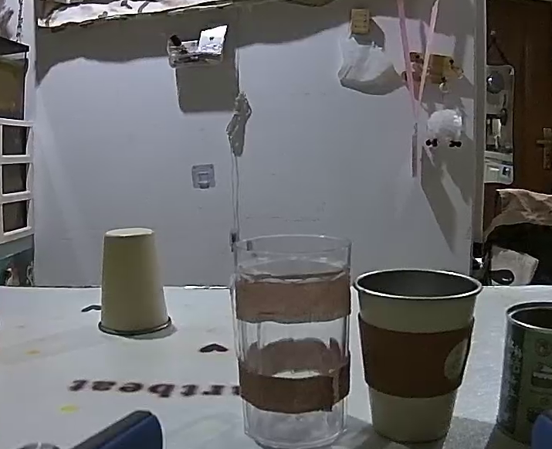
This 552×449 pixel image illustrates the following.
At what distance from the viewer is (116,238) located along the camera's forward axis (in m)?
0.591

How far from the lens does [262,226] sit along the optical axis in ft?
4.493

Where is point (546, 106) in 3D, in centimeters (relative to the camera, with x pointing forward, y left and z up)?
(321.2, -164.4, 76.0)

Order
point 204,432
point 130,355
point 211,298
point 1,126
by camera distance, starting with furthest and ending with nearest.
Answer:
1. point 1,126
2. point 211,298
3. point 130,355
4. point 204,432

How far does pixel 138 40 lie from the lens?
1.332 meters

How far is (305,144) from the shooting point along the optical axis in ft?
4.387

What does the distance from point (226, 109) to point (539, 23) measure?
106.02 inches

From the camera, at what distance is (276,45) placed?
4.302ft

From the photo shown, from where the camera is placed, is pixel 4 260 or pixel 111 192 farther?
pixel 111 192

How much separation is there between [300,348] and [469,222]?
1.087m

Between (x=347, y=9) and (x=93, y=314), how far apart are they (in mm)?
955

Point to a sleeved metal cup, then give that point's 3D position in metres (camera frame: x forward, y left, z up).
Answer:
(418, 355), at (0.330, -0.084, -0.078)

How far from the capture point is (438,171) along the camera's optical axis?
1.316 metres

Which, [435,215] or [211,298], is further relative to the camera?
[435,215]

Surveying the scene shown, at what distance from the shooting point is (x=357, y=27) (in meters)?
1.286

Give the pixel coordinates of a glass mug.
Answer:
[294, 344]

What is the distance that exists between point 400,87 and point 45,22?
89.3 cm

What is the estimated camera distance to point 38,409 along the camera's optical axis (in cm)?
40.2

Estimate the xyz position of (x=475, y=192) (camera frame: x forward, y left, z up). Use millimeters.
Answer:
(1316, -475, 82)
